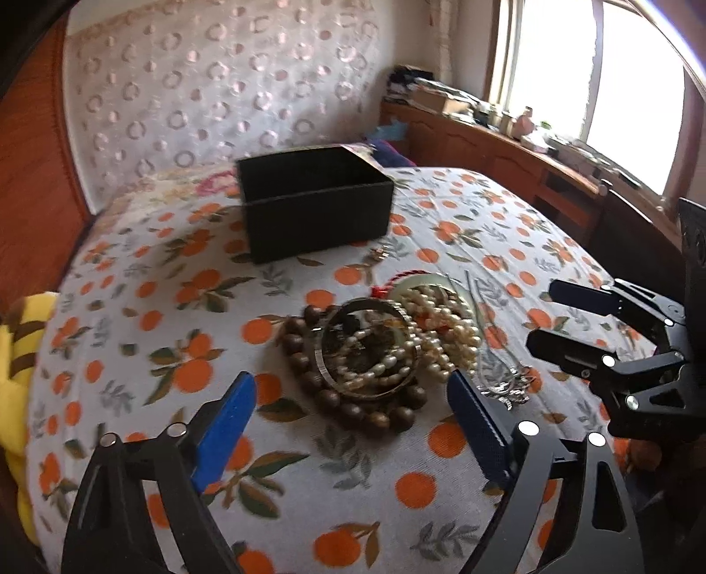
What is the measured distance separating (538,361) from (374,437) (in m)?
0.13

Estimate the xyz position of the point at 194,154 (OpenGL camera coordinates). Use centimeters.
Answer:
(-115.8, 107.3, -153.5)

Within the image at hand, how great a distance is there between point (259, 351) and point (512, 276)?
9.04 inches

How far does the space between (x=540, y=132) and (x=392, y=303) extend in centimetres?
172.6

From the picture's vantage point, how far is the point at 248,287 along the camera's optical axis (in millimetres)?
199

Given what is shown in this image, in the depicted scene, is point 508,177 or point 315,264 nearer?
point 315,264

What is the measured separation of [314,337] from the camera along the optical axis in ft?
0.52

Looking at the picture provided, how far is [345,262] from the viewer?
225 mm

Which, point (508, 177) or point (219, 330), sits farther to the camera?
point (508, 177)

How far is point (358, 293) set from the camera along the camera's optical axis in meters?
0.20

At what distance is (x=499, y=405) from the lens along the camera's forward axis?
0.08 meters

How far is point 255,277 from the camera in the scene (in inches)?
8.14

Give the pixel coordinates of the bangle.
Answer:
(368,348)

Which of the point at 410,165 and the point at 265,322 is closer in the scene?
the point at 265,322

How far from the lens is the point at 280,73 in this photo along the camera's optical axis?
1.38 metres

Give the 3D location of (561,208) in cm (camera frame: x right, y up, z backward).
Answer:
(97.5, 43.1, -93.5)

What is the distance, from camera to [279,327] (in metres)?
0.17

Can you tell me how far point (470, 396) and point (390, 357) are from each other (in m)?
0.06
